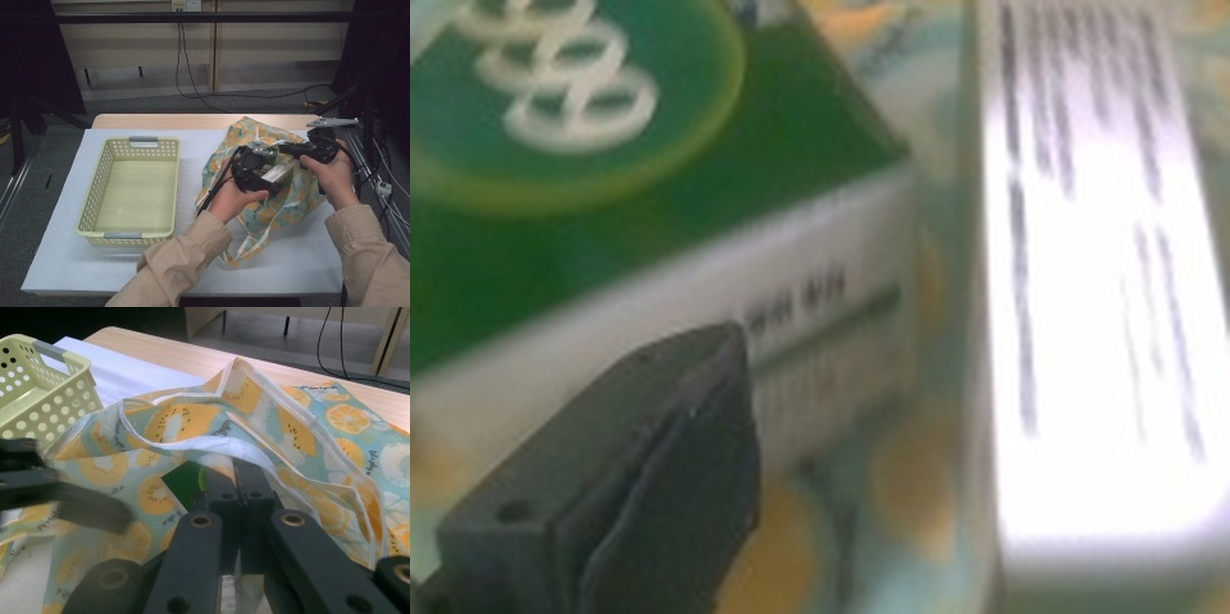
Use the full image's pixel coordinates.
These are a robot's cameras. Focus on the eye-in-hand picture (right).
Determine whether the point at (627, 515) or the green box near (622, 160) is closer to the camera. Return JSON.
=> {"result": "point at (627, 515)"}
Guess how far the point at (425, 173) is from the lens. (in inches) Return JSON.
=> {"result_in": 6.0}
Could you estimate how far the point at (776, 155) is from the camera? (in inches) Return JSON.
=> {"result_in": 6.0}
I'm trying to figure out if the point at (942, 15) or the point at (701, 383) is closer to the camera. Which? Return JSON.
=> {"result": "point at (701, 383)"}
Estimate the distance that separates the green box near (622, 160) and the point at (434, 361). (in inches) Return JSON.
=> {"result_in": 1.5}
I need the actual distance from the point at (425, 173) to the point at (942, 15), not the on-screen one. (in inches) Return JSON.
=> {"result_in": 6.3}
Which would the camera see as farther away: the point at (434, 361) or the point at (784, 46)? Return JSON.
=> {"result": "point at (784, 46)"}
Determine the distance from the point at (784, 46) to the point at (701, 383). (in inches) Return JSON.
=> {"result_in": 3.6}
